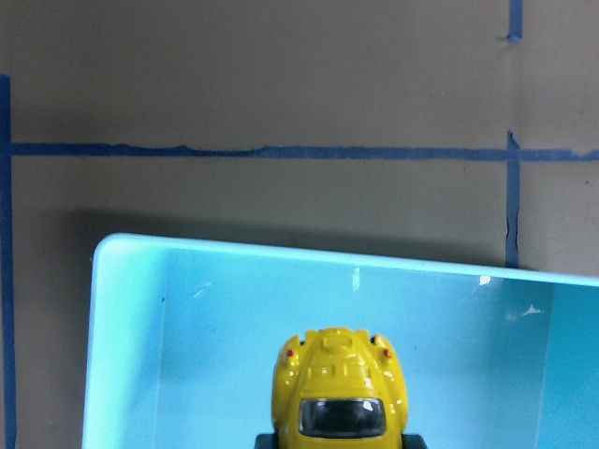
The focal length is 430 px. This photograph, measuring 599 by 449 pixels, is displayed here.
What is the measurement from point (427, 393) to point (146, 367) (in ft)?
0.71

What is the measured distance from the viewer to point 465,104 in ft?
1.09

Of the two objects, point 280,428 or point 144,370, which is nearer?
point 280,428

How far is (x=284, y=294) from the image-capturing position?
0.33 m

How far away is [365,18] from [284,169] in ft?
0.43

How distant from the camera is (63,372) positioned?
336mm

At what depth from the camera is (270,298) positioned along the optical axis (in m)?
0.33

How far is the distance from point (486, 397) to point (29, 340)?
0.36 m

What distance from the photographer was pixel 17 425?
0.33 m

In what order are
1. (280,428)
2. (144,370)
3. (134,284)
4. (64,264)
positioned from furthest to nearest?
(64,264), (144,370), (134,284), (280,428)

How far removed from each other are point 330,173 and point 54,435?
0.977 feet

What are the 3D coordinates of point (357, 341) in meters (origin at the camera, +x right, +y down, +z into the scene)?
(0.020, 0.041, 0.150)

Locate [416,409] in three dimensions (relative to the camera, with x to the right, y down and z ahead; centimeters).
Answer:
(9.2, 14.7, 34.0)

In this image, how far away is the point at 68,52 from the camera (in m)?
0.33

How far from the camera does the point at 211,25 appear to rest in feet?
1.10

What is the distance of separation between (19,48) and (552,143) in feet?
1.37

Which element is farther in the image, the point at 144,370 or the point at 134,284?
the point at 144,370

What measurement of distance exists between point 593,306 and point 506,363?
0.251 feet

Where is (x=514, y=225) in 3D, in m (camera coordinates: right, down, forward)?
(0.166, 0.002, 0.334)

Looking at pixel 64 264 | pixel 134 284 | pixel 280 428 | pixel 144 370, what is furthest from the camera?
pixel 64 264

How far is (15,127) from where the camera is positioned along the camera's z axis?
12.98 inches

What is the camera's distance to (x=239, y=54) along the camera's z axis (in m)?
0.34

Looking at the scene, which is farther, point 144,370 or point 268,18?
point 268,18
